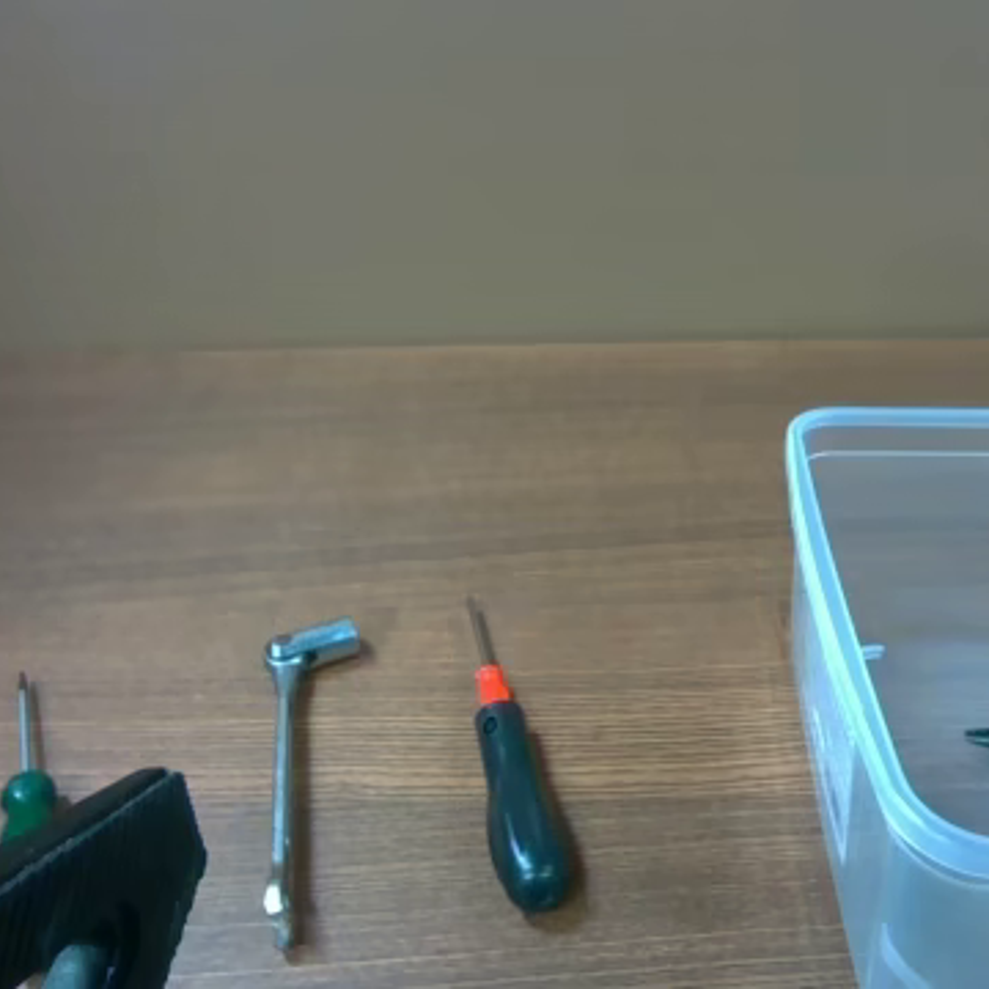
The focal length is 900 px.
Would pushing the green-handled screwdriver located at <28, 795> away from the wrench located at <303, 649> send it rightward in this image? no
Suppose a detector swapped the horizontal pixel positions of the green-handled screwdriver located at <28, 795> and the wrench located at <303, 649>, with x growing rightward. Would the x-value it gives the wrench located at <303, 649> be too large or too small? too small
